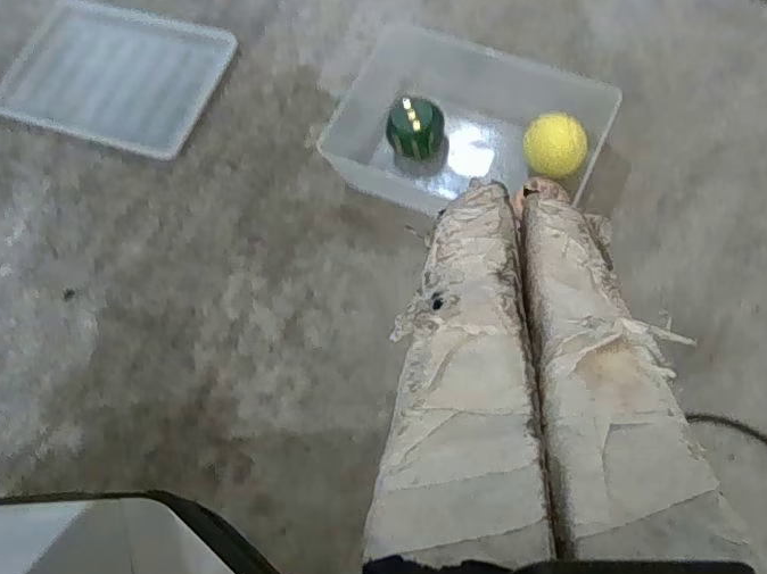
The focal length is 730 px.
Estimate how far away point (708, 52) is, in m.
0.824
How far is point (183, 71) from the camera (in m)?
0.888
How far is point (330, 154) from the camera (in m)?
0.769
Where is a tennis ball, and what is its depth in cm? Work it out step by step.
Location: (553, 135)
Endpoints: (524, 145), (586, 145)
Size in the image = 586 - 524 = 62 px
True size ≈ 6.2 cm
Depth = focal length · true size / size in the image = 730 · 6.2 / 62 = 73.0 cm
